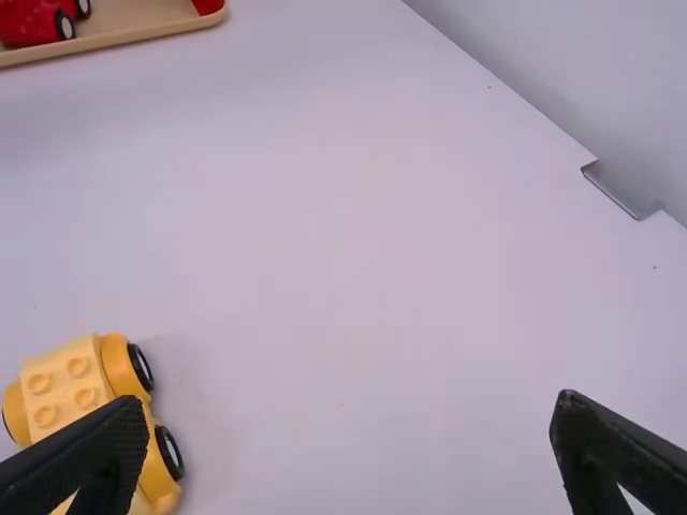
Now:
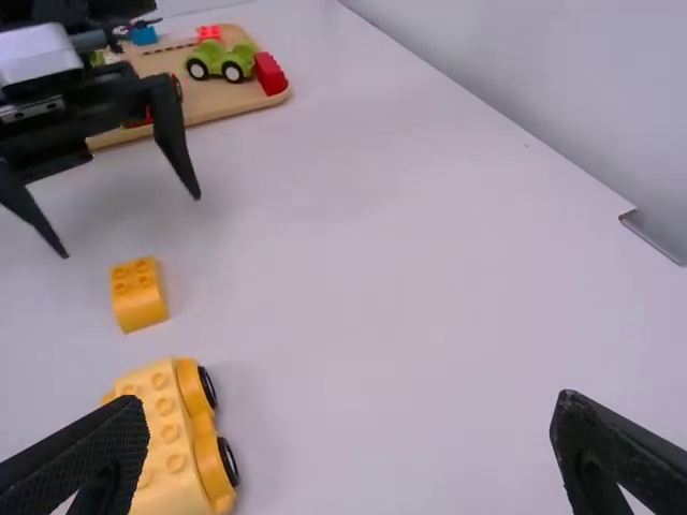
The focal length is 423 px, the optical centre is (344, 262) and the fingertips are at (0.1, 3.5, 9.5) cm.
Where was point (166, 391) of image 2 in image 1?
[88, 379]
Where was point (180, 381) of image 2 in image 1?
[106, 365]
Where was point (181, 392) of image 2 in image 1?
[108, 378]
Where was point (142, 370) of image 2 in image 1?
[55, 356]
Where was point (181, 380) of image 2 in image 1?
[108, 364]
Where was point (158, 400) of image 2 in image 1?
[78, 391]
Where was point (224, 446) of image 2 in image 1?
[164, 436]
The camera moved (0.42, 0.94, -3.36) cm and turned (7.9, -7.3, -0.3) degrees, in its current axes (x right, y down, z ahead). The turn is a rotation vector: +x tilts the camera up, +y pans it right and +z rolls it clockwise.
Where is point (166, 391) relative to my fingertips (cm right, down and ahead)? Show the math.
In image 1: (88, 379)
Lens distortion: small
With the camera's turn undone = (88, 379) rotated by (-7.9, 7.3, 0.3) degrees = (146, 433)
Disparity in y = 433 − 391 = 42 px
Pixels from centre = 433 − 262 = 171 px
Depth = (focal length × move down − pixels from centre × move ahead) ÷ disparity = (423 × 0.94 − 171 × (-3.36)) ÷ 42 = (397.62 − (-574.56)) ÷ 42 = 972.18 ÷ 42 = 23.1 cm
Right of the camera = (x − centre x) × depth ÷ focal length = (166 − 344) × 23.1 ÷ 423 = -9.7 cm
Down from the camera = (y − centre y) × depth ÷ focal length = (391 − 262) × 23.1 ÷ 423 = 7.0 cm
From the fingertips = (right, down, depth) − fingertips = (-9.7, 7.0, 23.1) − (0.1, 3.5, 9.5) = (-9.8, 3.5, 13.6) cm
Is that point where the fingertips would close? no
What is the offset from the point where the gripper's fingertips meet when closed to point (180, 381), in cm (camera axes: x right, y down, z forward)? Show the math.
In image 1: (106, 365)
Lens distortion: small
With the camera's turn undone = (106, 365) rotated by (-7.9, 7.3, 0.3) degrees = (164, 420)
Disparity in y = 420 − 381 = 39 px
Pixels from centre = 420 − 262 = 158 px
Depth = (focal length × move down − pixels from centre × move ahead) ÷ disparity = (423 × 0.94 − 158 × (-3.36)) ÷ 39 = (397.62 − (-530.88)) ÷ 39 = 928.5 ÷ 39 = 23.8 cm
Right of the camera = (x − centre x) × depth ÷ focal length = (180 − 344) × 23.8 ÷ 423 = -9.2 cm
Down from the camera = (y − centre y) × depth ÷ focal length = (381 − 262) × 23.8 ÷ 423 = 6.7 cm
From the fingertips = (right, down, depth) − fingertips = (-9.2, 6.7, 23.8) − (0.1, 3.5, 9.5) = (-9.3, 3.2, 14.3) cm
Is that point where the fingertips would close? no
